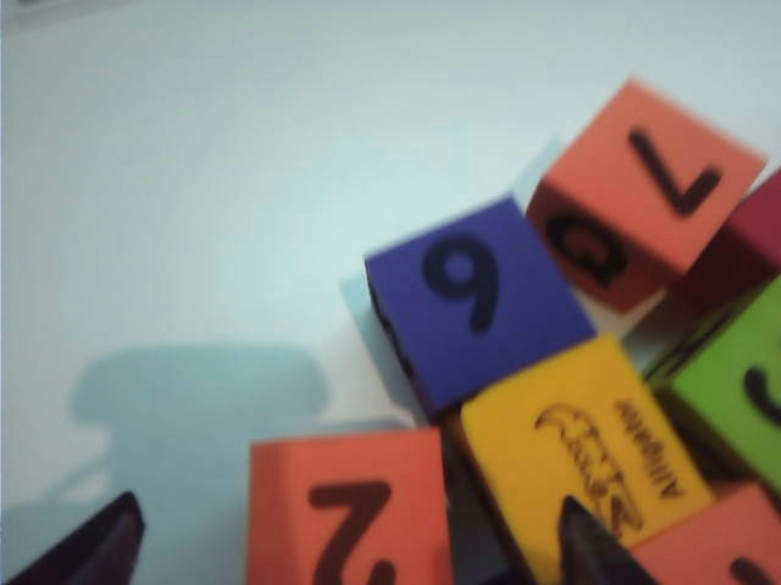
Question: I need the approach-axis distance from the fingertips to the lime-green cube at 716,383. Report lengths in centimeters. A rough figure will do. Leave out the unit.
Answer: 6

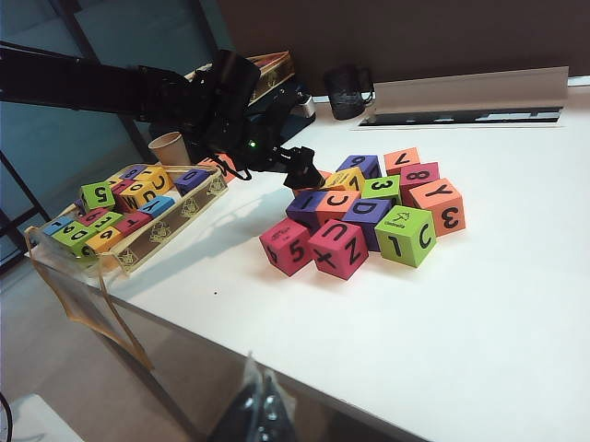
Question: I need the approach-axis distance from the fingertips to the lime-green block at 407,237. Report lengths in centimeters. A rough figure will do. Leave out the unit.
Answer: 34

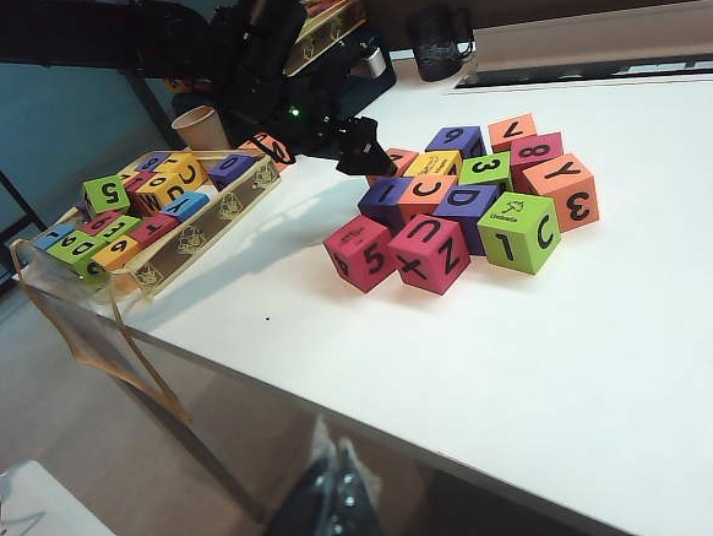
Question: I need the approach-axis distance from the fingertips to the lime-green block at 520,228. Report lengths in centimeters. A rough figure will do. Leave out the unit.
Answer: 36

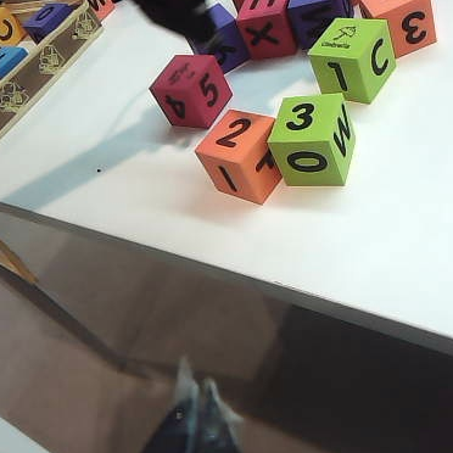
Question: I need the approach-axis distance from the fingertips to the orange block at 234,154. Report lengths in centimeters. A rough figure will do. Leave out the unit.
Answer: 31

